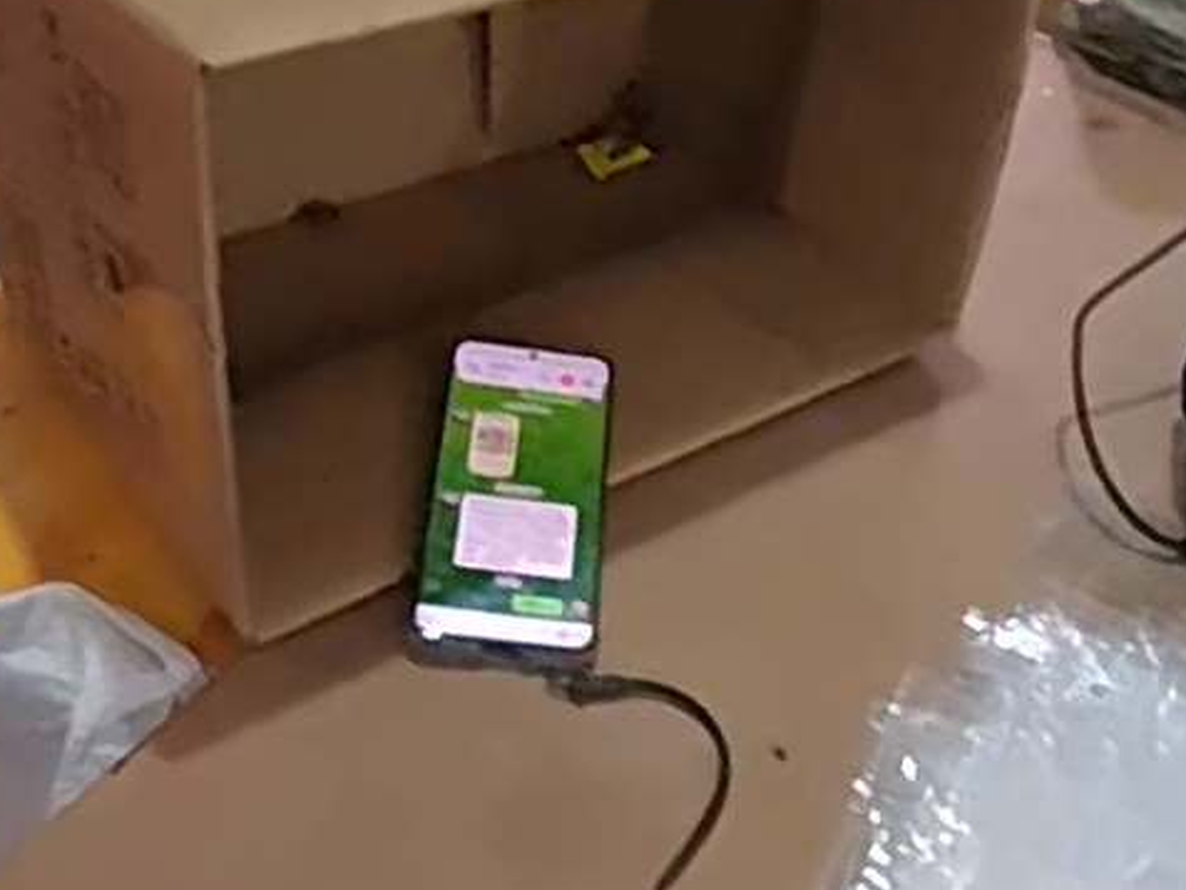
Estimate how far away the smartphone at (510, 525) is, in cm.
64.2
